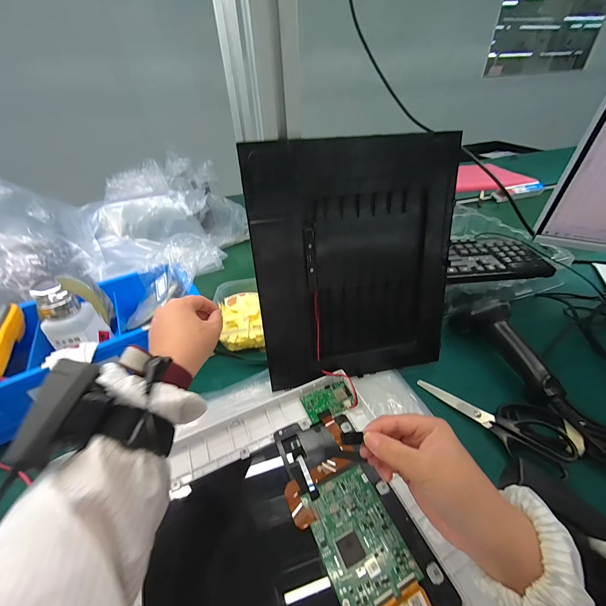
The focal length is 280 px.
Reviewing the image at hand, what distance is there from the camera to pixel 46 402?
7.58 inches

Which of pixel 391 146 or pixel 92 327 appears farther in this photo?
pixel 92 327

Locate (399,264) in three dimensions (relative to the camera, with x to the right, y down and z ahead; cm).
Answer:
(12.0, -4.8, 35.3)

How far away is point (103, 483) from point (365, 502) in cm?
22.3

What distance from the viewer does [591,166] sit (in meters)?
0.407

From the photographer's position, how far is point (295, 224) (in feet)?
0.996

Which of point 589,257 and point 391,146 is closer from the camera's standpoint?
point 391,146

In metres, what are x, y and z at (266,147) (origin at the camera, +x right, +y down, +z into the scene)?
(-0.035, -0.150, 0.273)

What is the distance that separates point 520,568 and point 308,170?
0.354 meters

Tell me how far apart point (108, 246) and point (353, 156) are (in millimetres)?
604

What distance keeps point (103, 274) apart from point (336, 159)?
0.548 meters

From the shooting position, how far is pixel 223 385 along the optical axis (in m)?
0.412

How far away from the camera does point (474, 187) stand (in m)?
0.973

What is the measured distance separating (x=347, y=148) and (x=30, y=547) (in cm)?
37.3

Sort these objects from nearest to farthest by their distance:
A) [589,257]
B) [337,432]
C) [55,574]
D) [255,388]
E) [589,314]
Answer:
1. [55,574]
2. [337,432]
3. [255,388]
4. [589,314]
5. [589,257]

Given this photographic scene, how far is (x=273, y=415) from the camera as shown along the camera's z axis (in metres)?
0.356

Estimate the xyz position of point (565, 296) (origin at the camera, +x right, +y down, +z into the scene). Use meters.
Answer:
(0.518, -0.013, 0.559)

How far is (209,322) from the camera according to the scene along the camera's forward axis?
0.290 meters

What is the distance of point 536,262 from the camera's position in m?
0.481

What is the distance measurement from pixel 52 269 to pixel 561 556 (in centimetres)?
77.6

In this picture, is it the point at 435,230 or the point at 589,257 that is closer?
the point at 435,230

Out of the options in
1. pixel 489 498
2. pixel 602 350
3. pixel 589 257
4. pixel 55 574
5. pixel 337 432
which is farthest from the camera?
pixel 589 257

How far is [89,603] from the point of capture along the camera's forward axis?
0.141 meters
